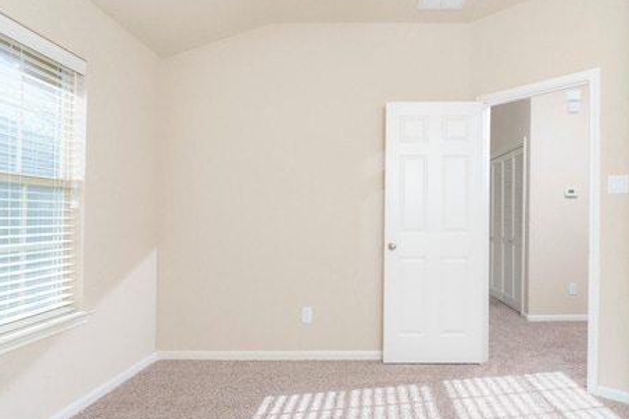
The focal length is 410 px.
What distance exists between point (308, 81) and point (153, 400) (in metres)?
2.49

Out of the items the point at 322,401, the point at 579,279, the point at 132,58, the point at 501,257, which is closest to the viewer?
the point at 322,401

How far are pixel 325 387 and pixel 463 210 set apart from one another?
5.31 feet

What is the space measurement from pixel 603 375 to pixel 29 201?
3.39m

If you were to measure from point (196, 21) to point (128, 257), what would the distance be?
1.70 m

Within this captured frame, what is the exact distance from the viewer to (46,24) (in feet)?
7.23

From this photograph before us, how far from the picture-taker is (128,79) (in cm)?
293

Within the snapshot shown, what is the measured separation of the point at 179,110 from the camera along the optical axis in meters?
3.35

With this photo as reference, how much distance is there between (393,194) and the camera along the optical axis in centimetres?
311

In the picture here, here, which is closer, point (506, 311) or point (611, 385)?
point (611, 385)

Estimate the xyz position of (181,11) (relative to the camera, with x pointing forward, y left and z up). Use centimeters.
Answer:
(285, 87, 129)

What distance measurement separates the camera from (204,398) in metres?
2.46

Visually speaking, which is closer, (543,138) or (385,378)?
(385,378)

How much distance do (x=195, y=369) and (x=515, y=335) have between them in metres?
2.95

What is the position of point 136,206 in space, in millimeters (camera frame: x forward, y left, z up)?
(3001, 1259, 17)

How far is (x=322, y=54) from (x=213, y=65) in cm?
86

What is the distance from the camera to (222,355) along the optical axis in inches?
126

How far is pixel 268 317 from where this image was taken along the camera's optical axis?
3.22 meters

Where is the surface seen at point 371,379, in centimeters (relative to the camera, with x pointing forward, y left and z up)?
(273, -39, -116)

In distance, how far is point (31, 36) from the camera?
6.89 feet

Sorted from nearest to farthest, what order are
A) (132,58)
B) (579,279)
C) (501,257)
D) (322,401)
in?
(322,401) < (132,58) < (579,279) < (501,257)

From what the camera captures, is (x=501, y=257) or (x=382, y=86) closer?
(x=382, y=86)

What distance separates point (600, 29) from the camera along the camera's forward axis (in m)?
2.57
